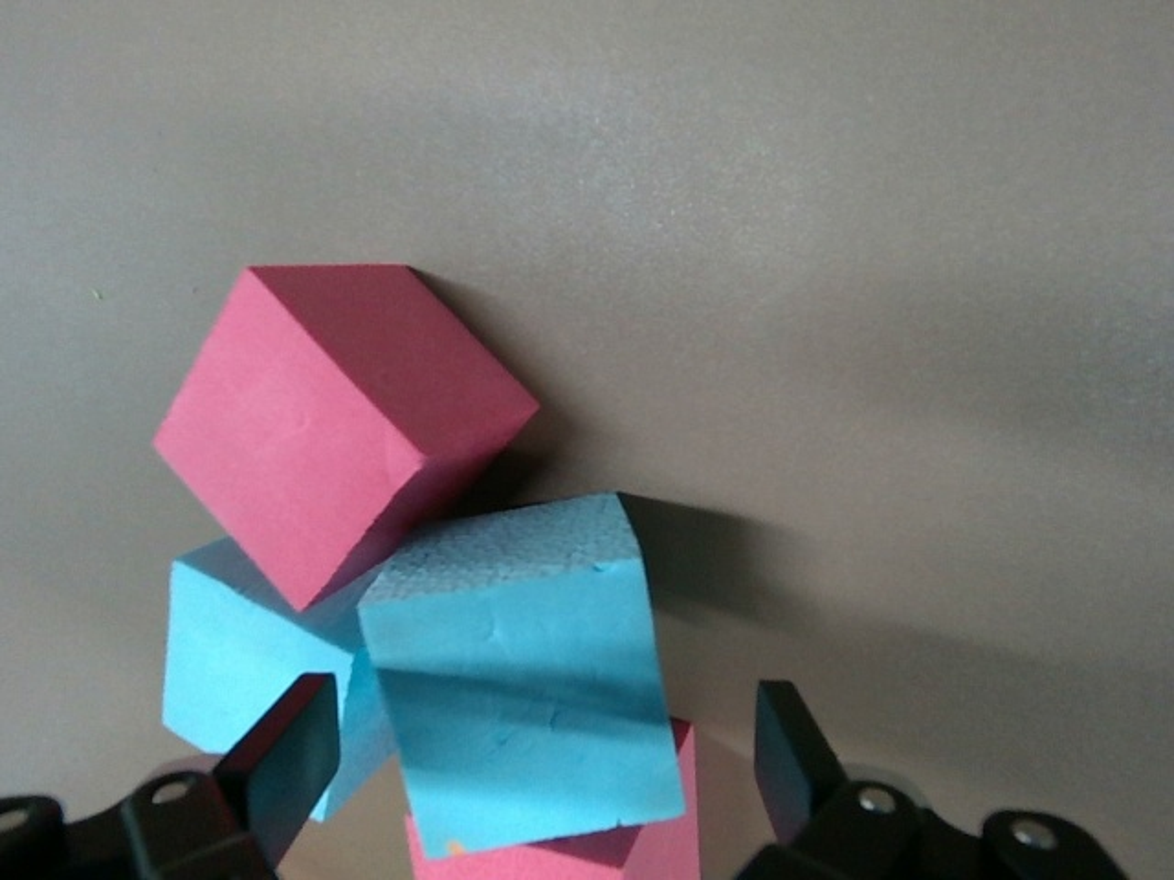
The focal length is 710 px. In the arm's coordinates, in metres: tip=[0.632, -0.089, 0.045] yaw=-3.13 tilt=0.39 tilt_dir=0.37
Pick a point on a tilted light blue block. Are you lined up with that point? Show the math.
Tilted light blue block: at (523, 671)
Where the gripper would land: (548, 716)
Offset right in the image ≈ 0.000 m
Offset up in the image ≈ 0.019 m
Image right, in the arm's axes = (cos(yaw), sin(yaw)) = (cos(-3.13), sin(-3.13)) = (-1.000, -0.012)
Image up, in the arm's axes = (-sin(yaw), cos(yaw)) = (0.012, -1.000)
Move = offset right · image right + offset up · image up = 0.000 · (-1.000, -0.012) + 0.019 · (0.012, -1.000) = (0.000, -0.019) m
New position = tip + move = (0.632, -0.089) + (0.000, -0.019) = (0.632, -0.108) m
Distance to move = √(0.000² + (-0.019)²) = 0.019 m
Lined up (within 0.02 m)? 0.019 < 0.02, so yes
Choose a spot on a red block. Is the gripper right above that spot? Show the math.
Red block: at (642, 851)
Where the gripper would land: (548, 716)
Offset right in the image ≈ 0.021 m
Offset up in the image ≈ -0.036 m
Image right, in the arm's axes = (cos(yaw), sin(yaw)) = (cos(-3.13), sin(-3.13)) = (-1.000, -0.012)
Image up, in the arm's axes = (-sin(yaw), cos(yaw)) = (0.012, -1.000)
Move = offset right · image right + offset up · image up = 0.021 · (-1.000, -0.012) + (-0.036) · (0.012, -1.000) = (-0.021, 0.036) m
New position = tip + move = (0.632, -0.089) + (-0.021, 0.036) = (0.611, -0.053) m
Distance to move = √((-0.021)² + 0.036²) = 0.042 m
Lined up (within 0.02 m)? 0.042 ≥ 0.02, so no
